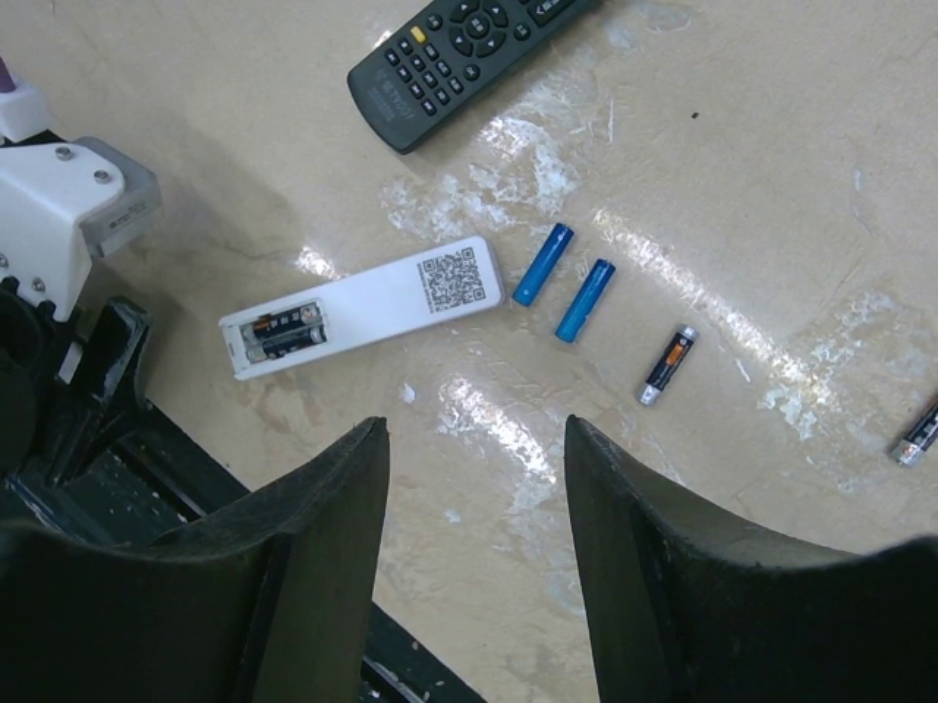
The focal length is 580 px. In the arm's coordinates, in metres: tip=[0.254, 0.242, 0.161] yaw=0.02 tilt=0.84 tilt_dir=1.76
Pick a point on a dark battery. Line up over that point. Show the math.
Dark battery: at (671, 358)
Going straight down, the gripper lands at: (530, 380)
Offset right in the picture: about 0.068 m
Offset up in the picture: about 0.013 m
Picture right, in the arm's axes = (cos(yaw), sin(yaw)) = (cos(0.02), sin(0.02)) = (1.000, 0.020)
Picture up, in the arm's axes = (-sin(yaw), cos(yaw)) = (-0.020, 1.000)
Move = offset right * picture right + offset up * picture up = 0.068 * (1.000, 0.020) + 0.013 * (-0.020, 1.000) = (0.068, 0.014) m
Goal = tip + move = (0.254, 0.242) + (0.068, 0.014) = (0.322, 0.256) m
Distance to move = sqrt(0.068^2 + 0.014^2) = 0.069 m
Lined up before moving (within 0.02 m)? 0.069 >= 0.02, so no
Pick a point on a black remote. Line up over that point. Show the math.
Black remote: at (460, 44)
Going straight down, the gripper lands at: (530, 380)
Offset right in the picture: about -0.029 m
Offset up in the picture: about 0.156 m
Picture right, in the arm's axes = (cos(yaw), sin(yaw)) = (cos(0.02), sin(0.02)) = (1.000, 0.020)
Picture up, in the arm's axes = (-sin(yaw), cos(yaw)) = (-0.020, 1.000)
Move = offset right * picture right + offset up * picture up = -0.029 * (1.000, 0.020) + 0.156 * (-0.020, 1.000) = (-0.032, 0.155) m
Goal = tip + move = (0.254, 0.242) + (-0.032, 0.155) = (0.222, 0.397) m
Distance to move = sqrt((-0.032)^2 + 0.155^2) = 0.158 m
Lined up before moving (within 0.02 m)? 0.158 >= 0.02, so no
